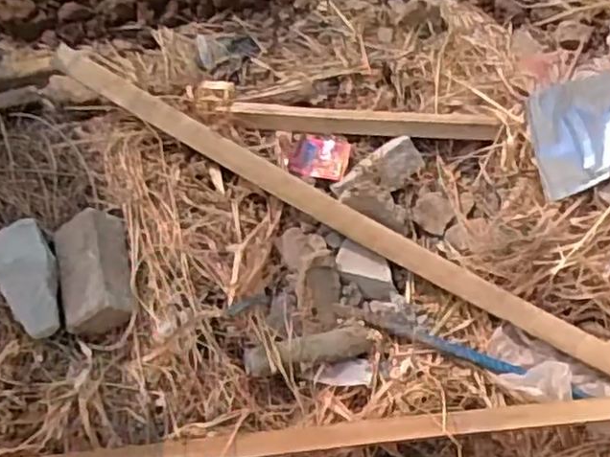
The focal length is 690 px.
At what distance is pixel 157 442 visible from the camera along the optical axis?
3.864 ft

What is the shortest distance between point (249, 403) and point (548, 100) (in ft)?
2.61

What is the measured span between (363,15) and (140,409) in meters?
1.13

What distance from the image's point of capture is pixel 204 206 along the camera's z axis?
1.38 metres

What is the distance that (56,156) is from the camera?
1398 mm

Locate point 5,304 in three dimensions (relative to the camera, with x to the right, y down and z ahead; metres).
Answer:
(-0.531, 0.134, 1.273)

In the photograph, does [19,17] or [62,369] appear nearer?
[62,369]

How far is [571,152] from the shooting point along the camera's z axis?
4.274ft

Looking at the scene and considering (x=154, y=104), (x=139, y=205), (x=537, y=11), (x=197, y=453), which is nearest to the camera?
(x=197, y=453)

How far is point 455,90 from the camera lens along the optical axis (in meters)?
1.59

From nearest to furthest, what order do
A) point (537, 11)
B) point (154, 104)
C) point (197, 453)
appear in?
point (197, 453), point (154, 104), point (537, 11)

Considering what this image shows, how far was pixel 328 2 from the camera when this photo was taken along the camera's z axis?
5.941 feet

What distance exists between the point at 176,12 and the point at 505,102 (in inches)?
33.51

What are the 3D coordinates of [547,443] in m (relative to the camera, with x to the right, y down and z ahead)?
(0.446, 0.396, 1.246)

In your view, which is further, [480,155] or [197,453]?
[480,155]

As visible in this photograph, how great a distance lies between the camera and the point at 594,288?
1.29 meters

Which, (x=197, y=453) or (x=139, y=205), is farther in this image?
(x=139, y=205)

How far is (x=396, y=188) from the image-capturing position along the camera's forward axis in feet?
4.78

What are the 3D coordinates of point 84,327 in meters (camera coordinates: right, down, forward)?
(-0.385, 0.173, 1.249)

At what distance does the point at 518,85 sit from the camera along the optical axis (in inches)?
58.98

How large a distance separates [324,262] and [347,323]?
0.412 feet

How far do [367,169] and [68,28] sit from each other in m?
0.88

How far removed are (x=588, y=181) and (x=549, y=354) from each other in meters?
0.35
